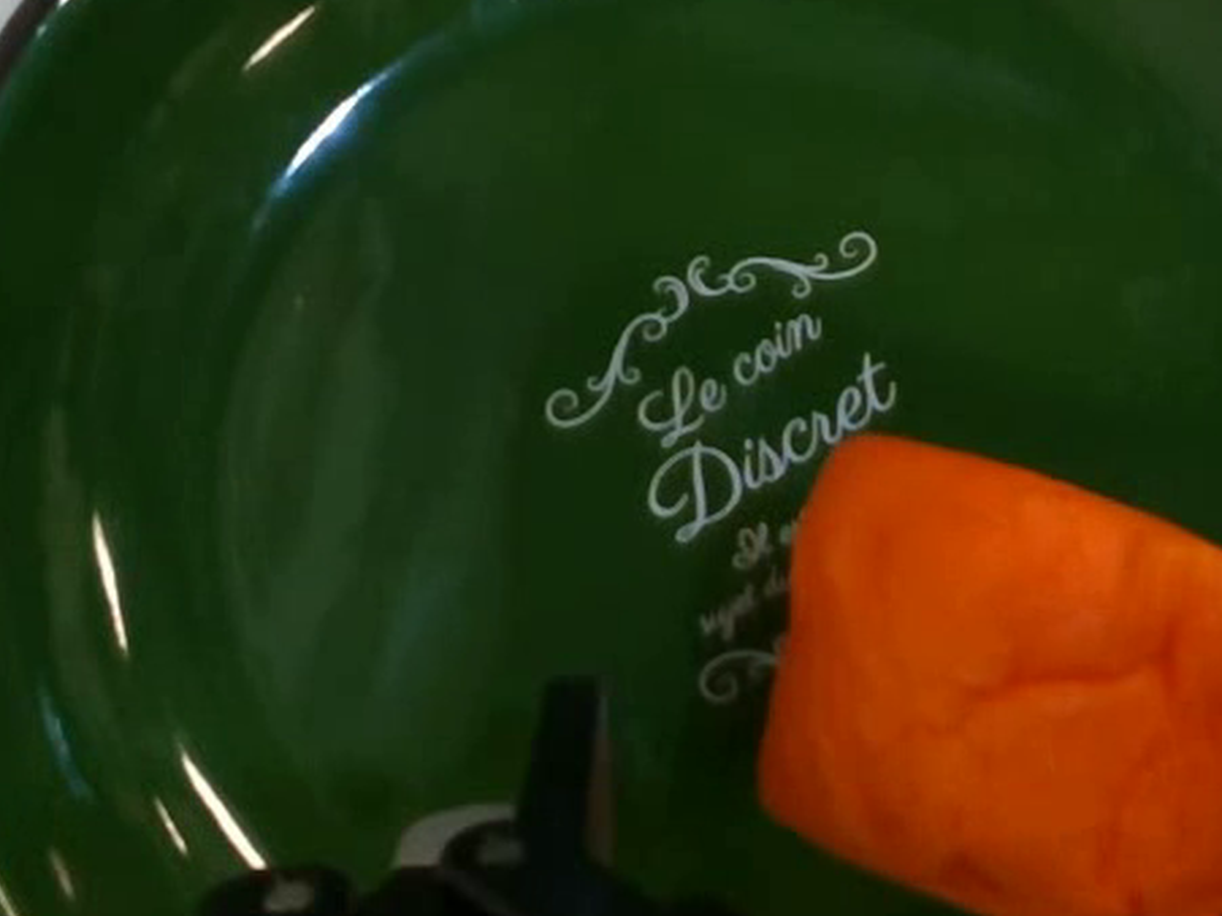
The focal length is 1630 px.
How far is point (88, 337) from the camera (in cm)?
22.5
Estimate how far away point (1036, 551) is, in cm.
17.3
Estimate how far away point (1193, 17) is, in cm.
23.5
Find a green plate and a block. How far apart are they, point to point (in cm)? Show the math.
Green plate: pixel (201, 329), depth ≈ 23.1 cm
Block: pixel (1044, 705), depth ≈ 17.3 cm
Offset across the image ≈ 11.4 cm
Depth offset = 23.1 − 17.3 = 5.8 cm
Straight-line distance = √(offset across the image² + depth offset²) = √(11.4² + 5.8²) = 12.8 cm
